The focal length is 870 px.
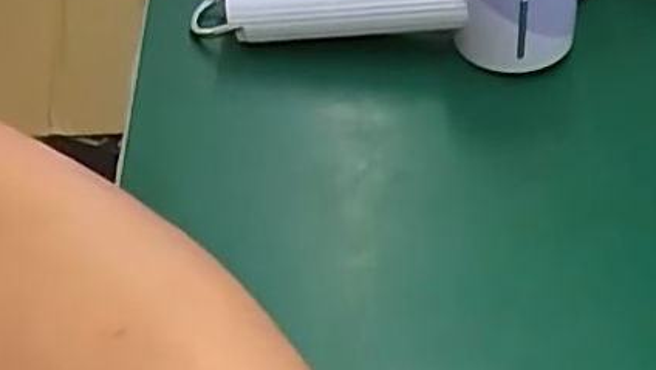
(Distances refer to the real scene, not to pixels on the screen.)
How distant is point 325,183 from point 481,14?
0.11 metres

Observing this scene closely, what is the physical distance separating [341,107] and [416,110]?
0.124 ft

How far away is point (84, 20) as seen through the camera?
0.58 m

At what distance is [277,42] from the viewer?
448 mm

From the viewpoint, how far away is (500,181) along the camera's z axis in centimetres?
39.9

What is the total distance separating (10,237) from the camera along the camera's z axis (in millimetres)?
276

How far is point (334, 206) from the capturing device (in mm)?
378

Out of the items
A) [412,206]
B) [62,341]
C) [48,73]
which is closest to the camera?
[62,341]

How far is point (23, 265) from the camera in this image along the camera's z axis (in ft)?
0.88

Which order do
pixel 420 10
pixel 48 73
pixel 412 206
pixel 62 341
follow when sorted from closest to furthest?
pixel 62 341 → pixel 412 206 → pixel 420 10 → pixel 48 73

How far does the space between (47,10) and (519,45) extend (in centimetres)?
33.9

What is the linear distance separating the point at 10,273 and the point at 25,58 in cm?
39.1

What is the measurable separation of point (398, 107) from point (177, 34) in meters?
0.13

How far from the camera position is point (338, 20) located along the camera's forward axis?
42.6cm

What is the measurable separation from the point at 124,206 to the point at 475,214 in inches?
6.24

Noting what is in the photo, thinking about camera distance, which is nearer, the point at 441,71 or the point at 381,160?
the point at 381,160

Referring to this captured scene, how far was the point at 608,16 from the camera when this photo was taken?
456mm

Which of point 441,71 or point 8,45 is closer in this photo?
point 441,71

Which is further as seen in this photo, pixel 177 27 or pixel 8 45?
pixel 8 45

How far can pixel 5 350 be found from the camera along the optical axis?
25.9 cm

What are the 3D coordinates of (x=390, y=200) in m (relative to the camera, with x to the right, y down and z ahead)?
(0.028, 0.007, 0.381)

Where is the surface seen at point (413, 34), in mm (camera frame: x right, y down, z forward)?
(44, -77, 441)

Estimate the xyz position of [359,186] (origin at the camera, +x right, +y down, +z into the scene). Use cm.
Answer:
(1.4, 0.0, 38.5)
